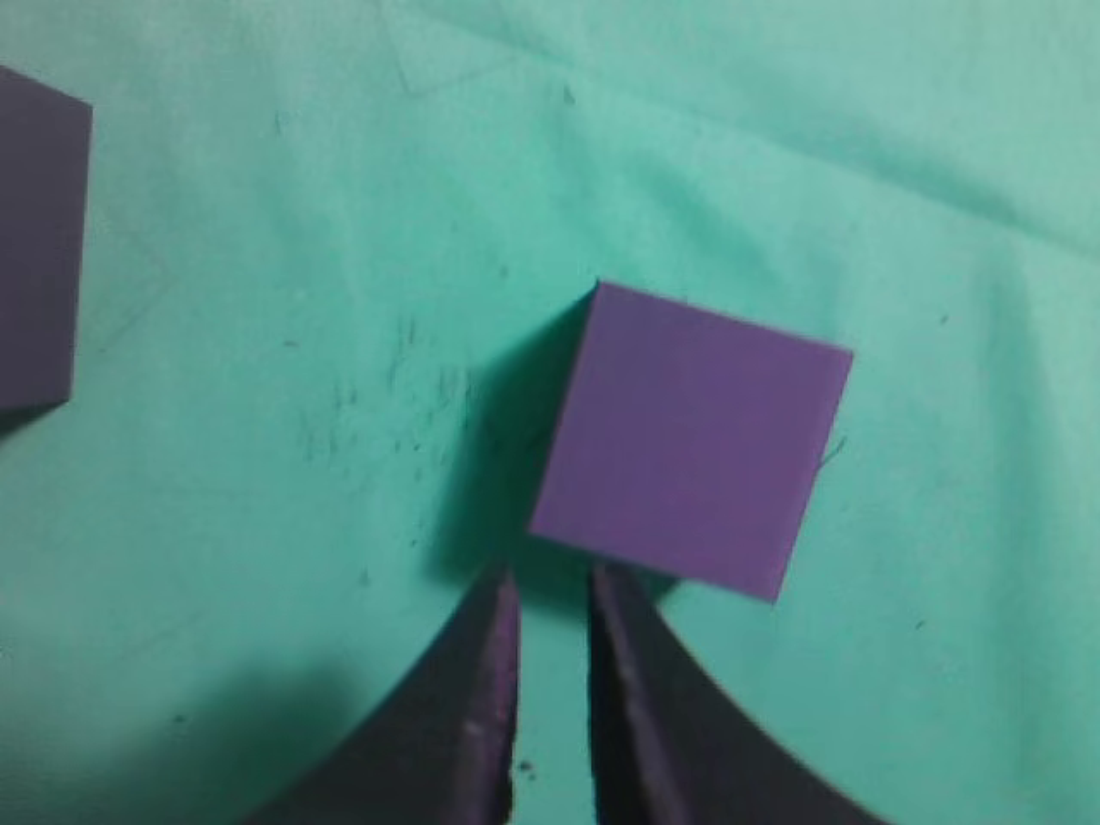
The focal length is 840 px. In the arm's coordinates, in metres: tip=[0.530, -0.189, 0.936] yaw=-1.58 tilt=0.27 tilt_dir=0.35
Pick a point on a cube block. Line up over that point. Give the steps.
Cube block: at (691, 440)
Where the gripper would land: (567, 455)
Offset right in the picture ≈ 0.026 m
Offset up in the picture ≈ 0.003 m
Picture right, in the arm's axes = (cos(yaw), sin(yaw)) = (cos(-1.58), sin(-1.58)) = (-0.009, -1.000)
Picture up, in the arm's axes = (-sin(yaw), cos(yaw)) = (1.000, -0.009)
Move = offset right × picture right + offset up × picture up = 0.026 × (-0.009, -1.000) + 0.003 × (1.000, -0.009) = (0.003, -0.026) m
Target = tip + move = (0.530, -0.189) + (0.003, -0.026) = (0.533, -0.215) m
Length of the move = √(0.003² + (-0.026)²) = 0.026 m
Already lined up (within 0.02 m)? 0.026 ≥ 0.02, so no
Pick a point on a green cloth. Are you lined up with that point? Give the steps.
Green cloth: at (346, 207)
Where the gripper would land: (567, 455)
Offset right in the picture ≈ -0.061 m
Offset up in the picture ≈ 0.052 m
Picture right, in the arm's axes = (cos(yaw), sin(yaw)) = (cos(-1.58), sin(-1.58)) = (-0.009, -1.000)
Picture up, in the arm's axes = (-sin(yaw), cos(yaw)) = (1.000, -0.009)
Move = offset right × picture right + offset up × picture up = -0.061 × (-0.009, -1.000) + 0.052 × (1.000, -0.009) = (0.053, 0.061) m
Target = tip + move = (0.530, -0.189) + (0.053, 0.061) = (0.583, -0.128) m
Length of the move = √(0.053² + 0.061²) = 0.081 m
Lined up (within 0.02 m)? 0.081 ≥ 0.02, so no
